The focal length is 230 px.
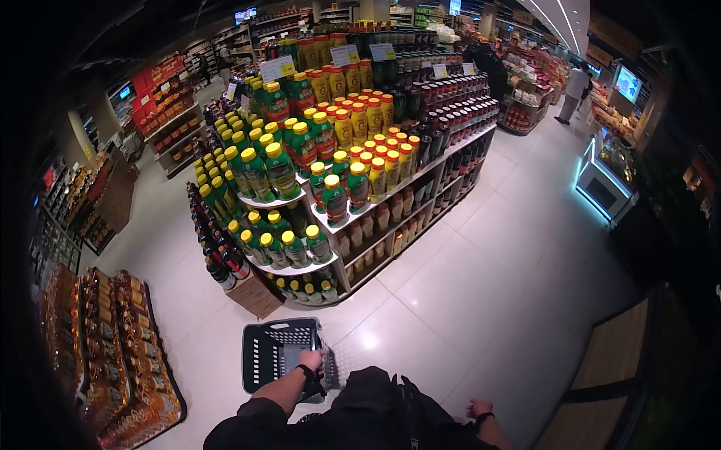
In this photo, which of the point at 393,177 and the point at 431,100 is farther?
the point at 431,100

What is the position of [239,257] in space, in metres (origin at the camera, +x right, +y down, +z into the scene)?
(-0.698, 0.131, 1.006)

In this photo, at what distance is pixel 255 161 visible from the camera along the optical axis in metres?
0.694

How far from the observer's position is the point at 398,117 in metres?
1.110

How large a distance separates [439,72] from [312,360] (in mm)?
1625

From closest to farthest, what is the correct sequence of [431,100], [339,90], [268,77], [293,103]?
1. [268,77]
2. [293,103]
3. [339,90]
4. [431,100]

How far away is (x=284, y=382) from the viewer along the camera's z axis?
455mm

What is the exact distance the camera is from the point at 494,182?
233.6 cm

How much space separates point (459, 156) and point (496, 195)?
965 mm

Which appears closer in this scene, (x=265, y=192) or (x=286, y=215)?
(x=265, y=192)

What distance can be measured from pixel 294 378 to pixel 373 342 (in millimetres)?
975

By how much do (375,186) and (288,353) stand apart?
1.161 m

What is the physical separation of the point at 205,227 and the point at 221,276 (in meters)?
0.341

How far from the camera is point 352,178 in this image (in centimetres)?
86.3

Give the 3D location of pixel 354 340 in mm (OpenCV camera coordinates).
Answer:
(-161, 723, 1413)

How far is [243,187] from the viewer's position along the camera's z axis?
31.49 inches

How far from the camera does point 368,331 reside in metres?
1.443

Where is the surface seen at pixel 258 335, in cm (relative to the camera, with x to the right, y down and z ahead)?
(-66.4, 57.6, 106.1)

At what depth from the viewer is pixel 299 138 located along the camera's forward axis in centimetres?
76.4

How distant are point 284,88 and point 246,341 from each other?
121.8 cm

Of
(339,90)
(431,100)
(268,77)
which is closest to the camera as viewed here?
(268,77)

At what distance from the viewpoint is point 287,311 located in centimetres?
144.4

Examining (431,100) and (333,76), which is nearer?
(333,76)
